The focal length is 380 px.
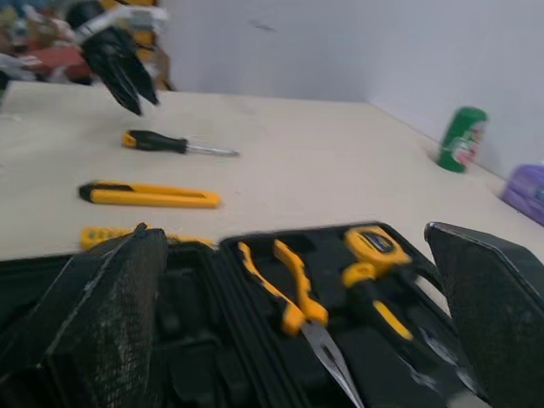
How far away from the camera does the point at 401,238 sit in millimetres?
366

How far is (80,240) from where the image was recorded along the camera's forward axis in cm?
32.7

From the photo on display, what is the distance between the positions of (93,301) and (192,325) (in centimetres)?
20.4

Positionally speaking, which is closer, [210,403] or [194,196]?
[210,403]

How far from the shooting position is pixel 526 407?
64mm

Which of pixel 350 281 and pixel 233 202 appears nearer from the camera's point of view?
pixel 350 281

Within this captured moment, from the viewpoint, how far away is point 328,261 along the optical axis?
0.324 m

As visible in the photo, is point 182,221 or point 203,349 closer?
point 203,349

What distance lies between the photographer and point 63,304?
0.061 meters

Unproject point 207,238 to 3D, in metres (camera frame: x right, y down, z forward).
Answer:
(-0.062, 0.034, 0.365)

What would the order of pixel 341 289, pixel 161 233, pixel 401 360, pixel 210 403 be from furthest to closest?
1. pixel 341 289
2. pixel 401 360
3. pixel 210 403
4. pixel 161 233

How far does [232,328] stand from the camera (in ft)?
0.808

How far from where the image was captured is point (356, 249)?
1.107 feet

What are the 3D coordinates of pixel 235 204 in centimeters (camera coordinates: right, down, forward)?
(-4.2, 0.0, 42.7)

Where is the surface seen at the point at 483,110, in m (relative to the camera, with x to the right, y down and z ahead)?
(0.386, -0.171, 0.676)

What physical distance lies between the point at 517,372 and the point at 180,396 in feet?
0.612

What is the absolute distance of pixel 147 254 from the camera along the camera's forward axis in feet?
0.280

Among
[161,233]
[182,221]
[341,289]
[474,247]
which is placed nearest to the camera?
[474,247]

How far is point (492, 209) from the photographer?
0.539 m

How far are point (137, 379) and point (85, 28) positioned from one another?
499mm

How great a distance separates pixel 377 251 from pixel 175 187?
9.36 inches

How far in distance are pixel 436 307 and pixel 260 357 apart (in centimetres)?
14.9

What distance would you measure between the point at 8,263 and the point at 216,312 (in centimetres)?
15.0
